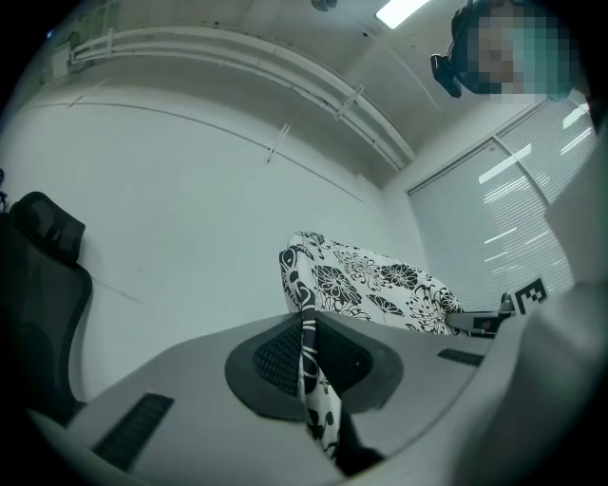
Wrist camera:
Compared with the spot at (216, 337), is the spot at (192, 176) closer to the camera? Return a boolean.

false

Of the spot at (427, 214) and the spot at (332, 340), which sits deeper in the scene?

the spot at (427, 214)

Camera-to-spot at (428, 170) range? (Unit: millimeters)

about 647 mm

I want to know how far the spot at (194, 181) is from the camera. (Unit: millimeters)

about 380 mm

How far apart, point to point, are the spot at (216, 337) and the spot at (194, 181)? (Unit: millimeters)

about 510 mm

